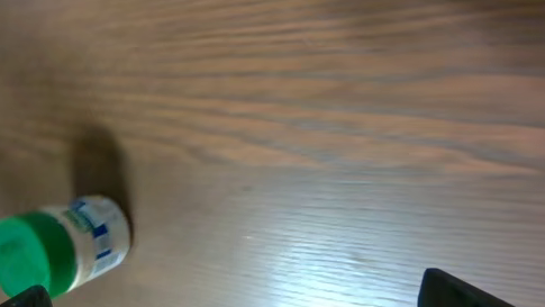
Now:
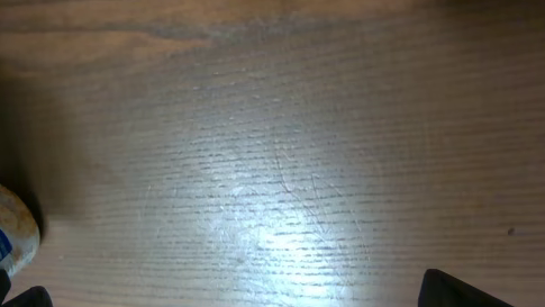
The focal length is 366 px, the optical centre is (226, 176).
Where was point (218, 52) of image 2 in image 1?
[544, 181]
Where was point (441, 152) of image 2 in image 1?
out of view
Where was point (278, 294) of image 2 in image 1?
out of view
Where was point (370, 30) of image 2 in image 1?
out of view
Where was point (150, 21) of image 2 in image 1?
[471, 143]
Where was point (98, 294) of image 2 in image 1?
out of view
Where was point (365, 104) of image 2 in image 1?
out of view
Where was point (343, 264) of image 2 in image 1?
out of view
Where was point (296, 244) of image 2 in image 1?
out of view
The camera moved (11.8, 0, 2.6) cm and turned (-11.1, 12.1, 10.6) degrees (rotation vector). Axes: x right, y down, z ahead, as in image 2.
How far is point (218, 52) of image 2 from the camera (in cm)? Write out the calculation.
Same point in image 1: (544, 181)
Lens distortion: small
Corrected for the turn = (544, 181) rotated by (11.1, -12.1, -10.6) degrees = (425, 68)
Parallax in x = 425 - 218 = 207 px
Pixels from centre = 425 - 226 = 199 px
Depth = (focal length × move right - pixels from centre × move ahead) / parallax = (366 × 11.8 - 199 × 2.6) / 207 = (4318.8 - 517.4) / 207 = 3801.4 / 207 = 18.4 cm
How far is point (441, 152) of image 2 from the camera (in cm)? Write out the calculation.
Same point in image 1: out of view, so can't triangulate
Depth ≈ 17.6 cm
